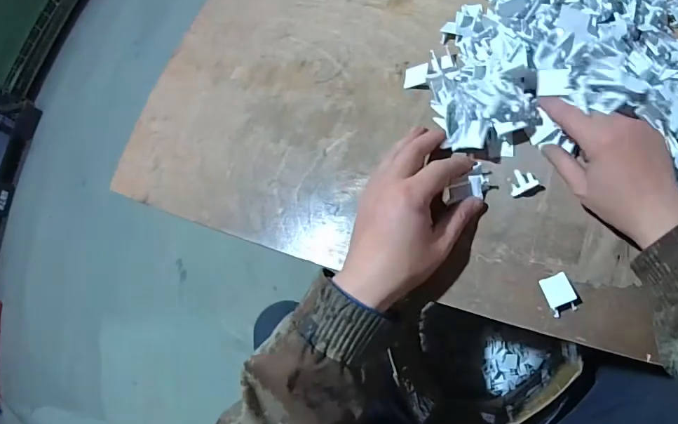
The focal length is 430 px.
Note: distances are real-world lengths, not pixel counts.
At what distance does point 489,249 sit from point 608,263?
107mm

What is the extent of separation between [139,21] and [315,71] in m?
2.03

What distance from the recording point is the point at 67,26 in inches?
91.84

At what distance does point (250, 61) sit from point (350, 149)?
0.710 ft

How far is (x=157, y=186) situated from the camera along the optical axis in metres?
0.54

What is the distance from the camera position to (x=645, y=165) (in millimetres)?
261

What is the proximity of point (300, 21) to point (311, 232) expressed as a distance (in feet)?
0.96

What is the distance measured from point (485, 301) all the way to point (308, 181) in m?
0.22

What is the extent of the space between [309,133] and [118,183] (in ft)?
1.02

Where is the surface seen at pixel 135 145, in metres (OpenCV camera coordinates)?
(-0.304, -0.101, 0.582)

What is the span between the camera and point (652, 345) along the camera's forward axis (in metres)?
0.28

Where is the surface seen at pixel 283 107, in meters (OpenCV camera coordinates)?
(-0.067, -0.121, 0.492)

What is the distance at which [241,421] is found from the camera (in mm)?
331

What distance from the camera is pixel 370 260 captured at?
13.56 inches

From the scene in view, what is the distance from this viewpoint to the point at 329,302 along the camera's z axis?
33.8cm

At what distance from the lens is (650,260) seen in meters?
0.26

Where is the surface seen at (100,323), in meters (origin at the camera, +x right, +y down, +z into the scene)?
(-0.945, 0.381, 1.441)

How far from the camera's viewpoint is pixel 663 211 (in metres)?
0.26
